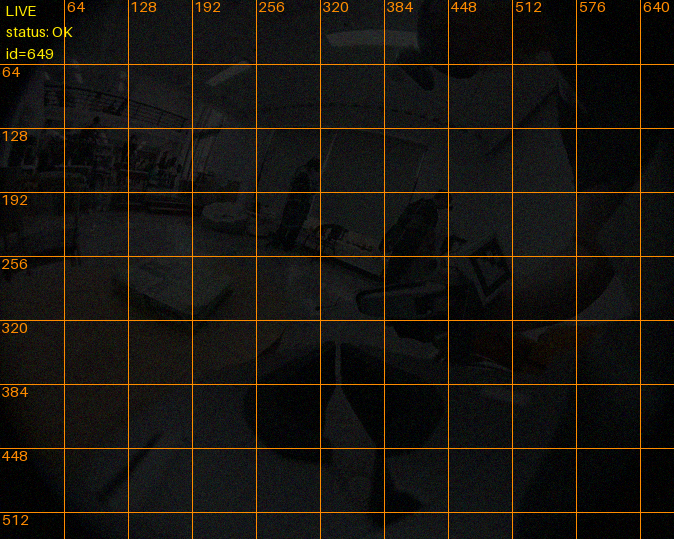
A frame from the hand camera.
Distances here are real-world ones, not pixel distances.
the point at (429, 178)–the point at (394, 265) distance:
160 cm
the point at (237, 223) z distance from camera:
251 cm
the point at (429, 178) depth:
221 cm
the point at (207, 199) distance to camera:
358 cm
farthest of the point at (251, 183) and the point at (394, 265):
the point at (251, 183)
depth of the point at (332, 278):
210 cm
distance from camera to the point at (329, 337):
100 cm
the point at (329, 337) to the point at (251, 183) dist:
389 cm
